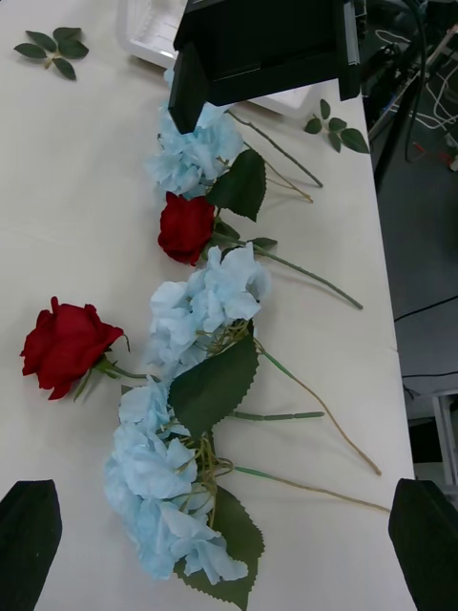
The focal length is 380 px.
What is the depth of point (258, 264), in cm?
35.8
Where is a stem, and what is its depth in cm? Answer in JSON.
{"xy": [242, 470], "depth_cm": 37.3}
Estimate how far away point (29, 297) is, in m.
0.39
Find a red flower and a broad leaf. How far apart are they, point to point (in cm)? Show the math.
Red flower: at (59, 348), depth ≈ 31.1 cm
Broad leaf: at (207, 393), depth ≈ 31.3 cm
Gap in the image plane ≈ 12.9 cm
Depth gap = 31.3 - 31.1 = 0.2 cm
Distance = sqrt(gap in the image plane^2 + depth gap^2) = sqrt(12.9^2 + 0.2^2) = 12.9 cm
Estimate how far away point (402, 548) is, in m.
0.10
